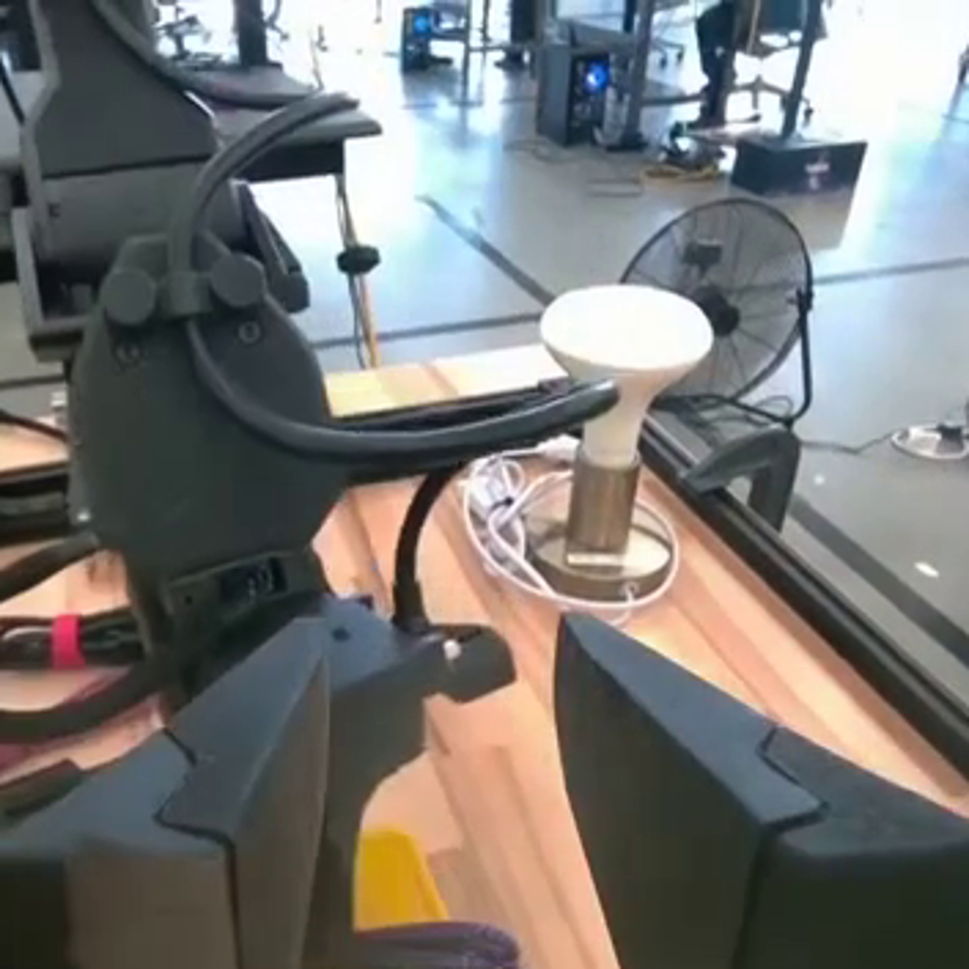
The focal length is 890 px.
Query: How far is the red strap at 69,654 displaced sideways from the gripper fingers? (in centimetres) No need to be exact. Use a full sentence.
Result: The left/right displacement of the red strap at 69,654 relative to the tool tip is 18 centimetres to the left.
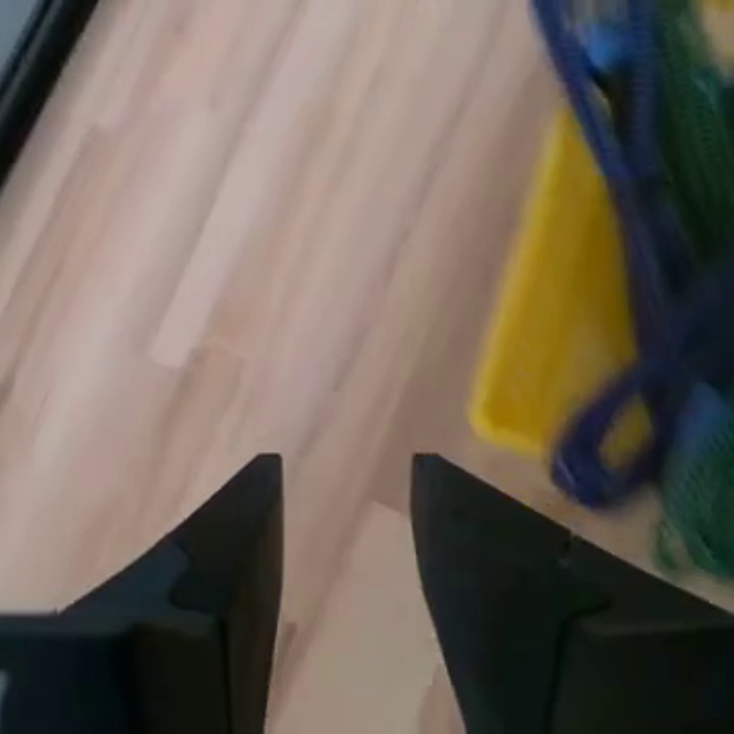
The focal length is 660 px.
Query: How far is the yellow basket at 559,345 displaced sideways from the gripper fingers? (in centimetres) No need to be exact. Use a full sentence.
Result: The left/right displacement of the yellow basket at 559,345 relative to the tool tip is 7 centimetres to the right.
